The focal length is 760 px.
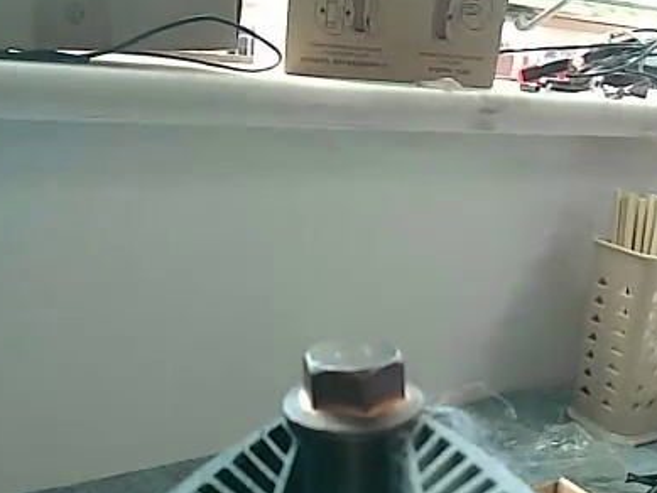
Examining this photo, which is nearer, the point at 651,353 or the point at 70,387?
the point at 70,387

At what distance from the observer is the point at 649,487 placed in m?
0.540

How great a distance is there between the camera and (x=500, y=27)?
0.635 meters

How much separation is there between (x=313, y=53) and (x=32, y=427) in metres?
0.321

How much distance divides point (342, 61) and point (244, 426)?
0.280 m

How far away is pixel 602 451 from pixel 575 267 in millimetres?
177

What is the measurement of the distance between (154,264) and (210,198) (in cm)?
5.6

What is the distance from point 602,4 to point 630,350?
0.864 m

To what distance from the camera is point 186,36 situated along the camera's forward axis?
19.01 inches

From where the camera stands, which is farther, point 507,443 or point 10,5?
point 507,443

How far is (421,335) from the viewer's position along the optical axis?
0.623 m

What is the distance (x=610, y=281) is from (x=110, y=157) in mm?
396

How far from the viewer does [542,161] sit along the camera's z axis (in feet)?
2.107

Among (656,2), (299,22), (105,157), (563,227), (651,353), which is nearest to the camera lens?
(105,157)

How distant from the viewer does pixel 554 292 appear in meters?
0.687

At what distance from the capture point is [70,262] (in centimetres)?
47.3

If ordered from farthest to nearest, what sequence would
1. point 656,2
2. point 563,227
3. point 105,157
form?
point 656,2
point 563,227
point 105,157

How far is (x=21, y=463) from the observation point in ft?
1.596

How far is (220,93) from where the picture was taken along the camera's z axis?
1.561 feet

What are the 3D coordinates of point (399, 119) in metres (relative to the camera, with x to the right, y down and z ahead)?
(0.050, -0.090, 0.546)

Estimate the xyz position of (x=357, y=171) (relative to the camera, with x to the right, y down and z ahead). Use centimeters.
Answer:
(2.1, -5.4, 55.8)

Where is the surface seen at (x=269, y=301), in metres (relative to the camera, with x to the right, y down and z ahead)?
(-0.042, 0.039, 0.547)

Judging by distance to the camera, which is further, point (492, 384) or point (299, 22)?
point (492, 384)
